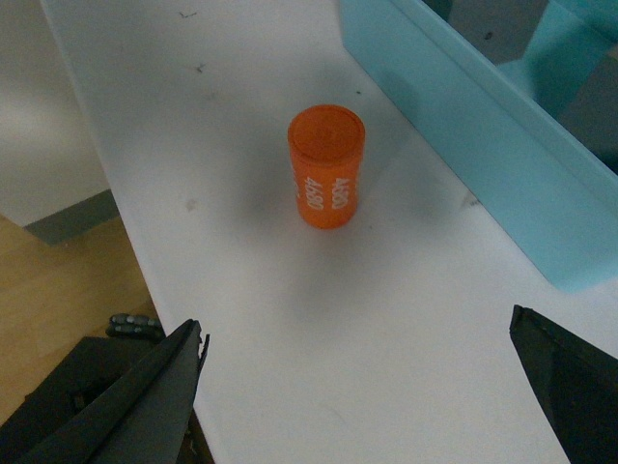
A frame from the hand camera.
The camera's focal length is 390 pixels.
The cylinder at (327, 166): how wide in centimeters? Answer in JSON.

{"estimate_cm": 4.0}

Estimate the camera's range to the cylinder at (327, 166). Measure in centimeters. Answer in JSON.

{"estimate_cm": 21.5}

